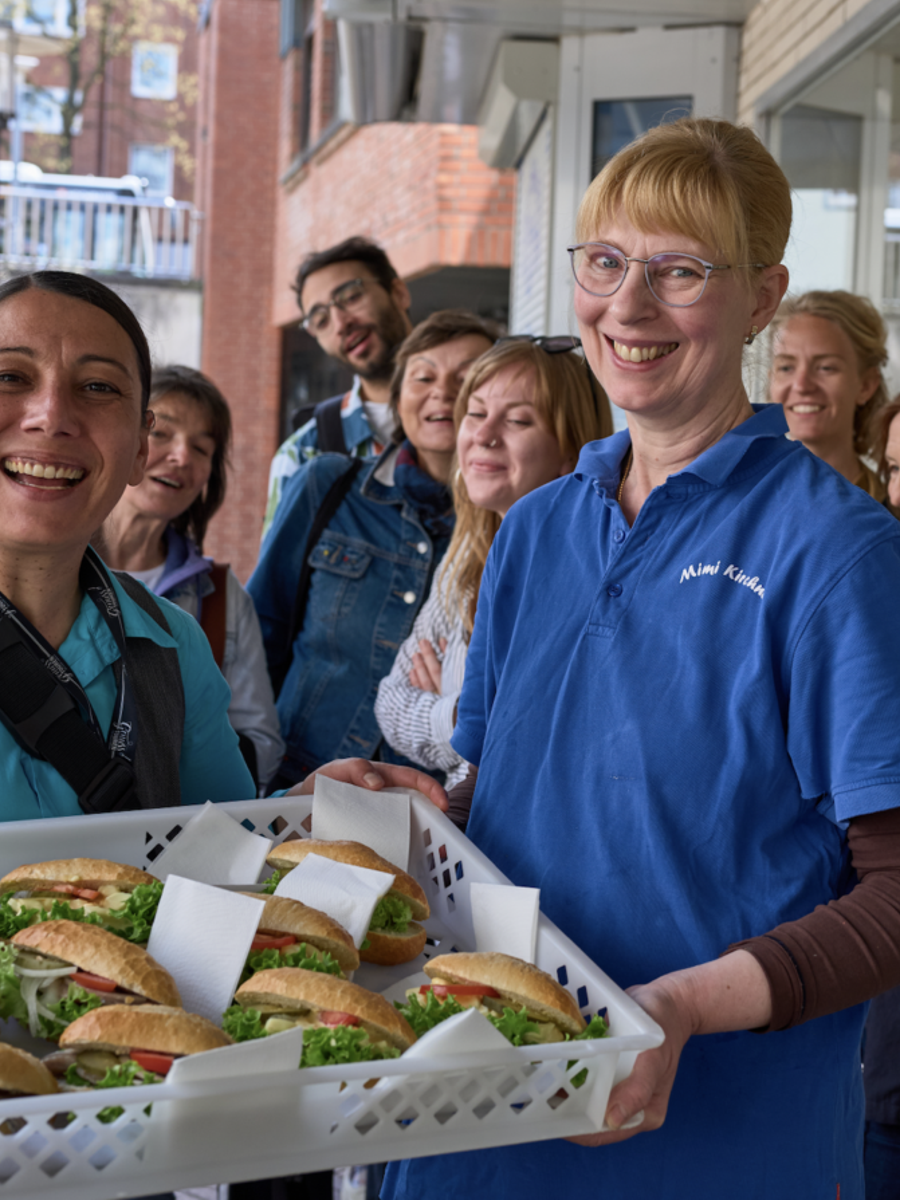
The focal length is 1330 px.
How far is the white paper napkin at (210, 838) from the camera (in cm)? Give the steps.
Opposite edges: (180, 831), (256, 882)
Real size ≈ 14.3 cm
Size in the image = √((256 - 180)² + (882 - 831)²) = 92 px
Depth = focal length × real size / size in the image = 1330 × 14.3 / 92 = 206.7 cm
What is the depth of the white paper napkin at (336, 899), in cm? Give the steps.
Opposite edges: (276, 887), (366, 933)
Real size ≈ 14.6 cm
Size in the image = √((366 - 276)² + (933 - 887)²) = 101 px
Depth = focal length × real size / size in the image = 1330 × 14.6 / 101 = 192.3 cm
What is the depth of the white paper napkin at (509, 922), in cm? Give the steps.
Opposite edges: (507, 884), (508, 955)
Real size ≈ 9.3 cm
Size in the image = √((508 - 507)² + (955 - 884)²) = 71 px
Depth = focal length × real size / size in the image = 1330 × 9.3 / 71 = 174.2 cm
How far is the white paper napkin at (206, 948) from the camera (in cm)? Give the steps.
Opposite edges: (228, 889), (188, 1011)
Real size ≈ 16.7 cm
Size in the image = √((228 - 188)² + (1011 - 889)²) = 128 px
Depth = focal length × real size / size in the image = 1330 × 16.7 / 128 = 173.5 cm
